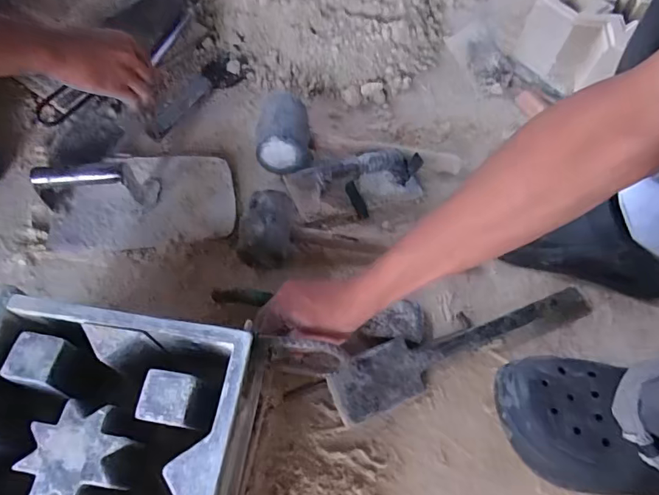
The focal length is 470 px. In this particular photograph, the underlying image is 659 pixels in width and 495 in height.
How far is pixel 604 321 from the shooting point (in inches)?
22.51

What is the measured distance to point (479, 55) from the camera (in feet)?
2.511

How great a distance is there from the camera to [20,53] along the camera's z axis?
480mm

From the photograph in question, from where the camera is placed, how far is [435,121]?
0.737 m

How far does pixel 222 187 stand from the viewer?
2.020 feet

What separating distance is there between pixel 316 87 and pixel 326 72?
0.097 ft

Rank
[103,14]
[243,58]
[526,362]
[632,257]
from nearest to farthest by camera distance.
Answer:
[526,362]
[632,257]
[103,14]
[243,58]

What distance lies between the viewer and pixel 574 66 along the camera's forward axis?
0.748 meters

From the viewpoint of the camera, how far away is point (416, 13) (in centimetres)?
80.8

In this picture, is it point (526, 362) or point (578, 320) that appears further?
point (578, 320)

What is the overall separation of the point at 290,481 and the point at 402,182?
388mm

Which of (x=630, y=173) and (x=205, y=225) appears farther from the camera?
(x=205, y=225)

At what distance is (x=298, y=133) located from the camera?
0.598m

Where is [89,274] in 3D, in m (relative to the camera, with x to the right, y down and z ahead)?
(-0.290, 0.032, 0.559)

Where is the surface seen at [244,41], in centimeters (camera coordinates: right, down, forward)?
(-13.8, -33.5, 75.5)

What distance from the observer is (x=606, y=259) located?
55.2 cm

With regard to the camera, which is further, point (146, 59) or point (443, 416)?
point (146, 59)

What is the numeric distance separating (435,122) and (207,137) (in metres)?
0.351

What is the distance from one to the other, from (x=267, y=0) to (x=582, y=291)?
63.4 cm

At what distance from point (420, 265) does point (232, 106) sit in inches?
17.04

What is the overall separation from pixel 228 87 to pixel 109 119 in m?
0.187

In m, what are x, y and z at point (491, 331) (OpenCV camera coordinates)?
(0.184, 0.096, 0.535)

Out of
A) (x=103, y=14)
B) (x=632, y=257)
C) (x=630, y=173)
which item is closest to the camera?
(x=630, y=173)
